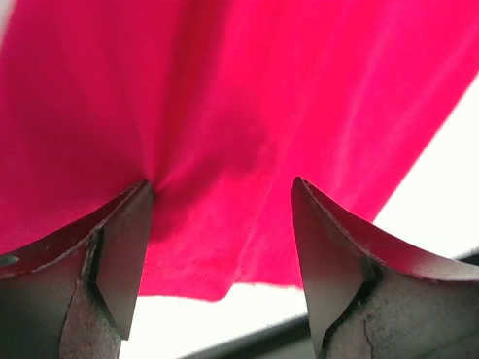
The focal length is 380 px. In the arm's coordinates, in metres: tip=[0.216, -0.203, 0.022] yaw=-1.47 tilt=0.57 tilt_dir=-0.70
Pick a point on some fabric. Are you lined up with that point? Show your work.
Fabric: at (216, 54)
Spot straight below the gripper: (208, 177)
Offset right in the image ≈ 0.005 m
Offset up in the image ≈ 0.051 m
Image right, in the arm's axes = (cos(yaw), sin(yaw)) = (cos(-1.47), sin(-1.47)) = (0.101, -0.995)
Image up, in the arm's axes = (-sin(yaw), cos(yaw)) = (0.995, 0.101)
Move = offset right × image right + offset up × image up = 0.005 × (0.101, -0.995) + 0.051 × (0.995, 0.101) = (0.051, 0.000) m
Target = tip + move = (0.216, -0.203) + (0.051, 0.000) = (0.267, -0.203) m
Length of the move = √(0.051² + 0.000²) = 0.051 m
Lined up (within 0.02 m)? 0.051 ≥ 0.02, so no
